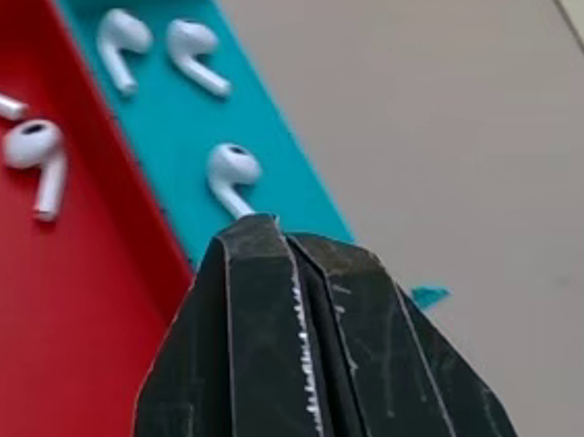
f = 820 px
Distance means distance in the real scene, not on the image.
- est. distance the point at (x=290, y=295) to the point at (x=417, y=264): 21.7 cm
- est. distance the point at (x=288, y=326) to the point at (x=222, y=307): 0.7 cm
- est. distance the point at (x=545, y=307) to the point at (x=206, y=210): 12.9 cm
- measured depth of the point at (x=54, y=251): 23.5 cm
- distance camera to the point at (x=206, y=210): 26.0 cm
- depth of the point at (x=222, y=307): 7.4 cm
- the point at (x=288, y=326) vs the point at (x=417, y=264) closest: The point at (x=288, y=326)
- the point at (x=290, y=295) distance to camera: 7.3 cm
